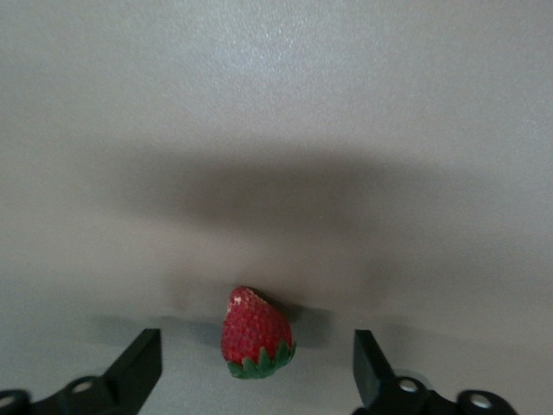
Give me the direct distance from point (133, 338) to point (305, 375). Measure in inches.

3.5 inches

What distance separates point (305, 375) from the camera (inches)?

6.7 inches

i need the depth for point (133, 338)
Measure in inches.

6.5 inches

